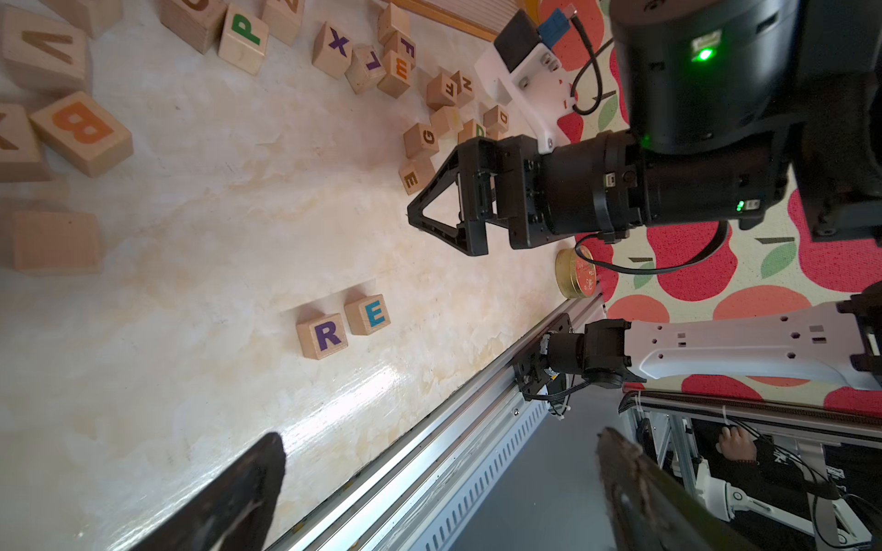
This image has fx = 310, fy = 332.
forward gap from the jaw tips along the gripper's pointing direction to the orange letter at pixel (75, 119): 132 millimeters
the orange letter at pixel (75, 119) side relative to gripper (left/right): left
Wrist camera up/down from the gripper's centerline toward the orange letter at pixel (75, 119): up
